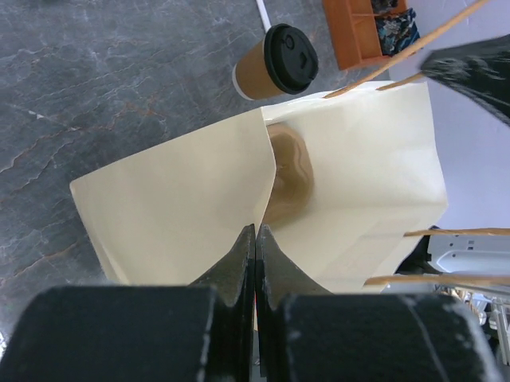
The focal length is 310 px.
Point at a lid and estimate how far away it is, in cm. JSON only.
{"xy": [291, 60], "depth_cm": 38.5}
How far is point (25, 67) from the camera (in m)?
0.303
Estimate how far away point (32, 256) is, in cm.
30.1
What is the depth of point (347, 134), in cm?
29.1
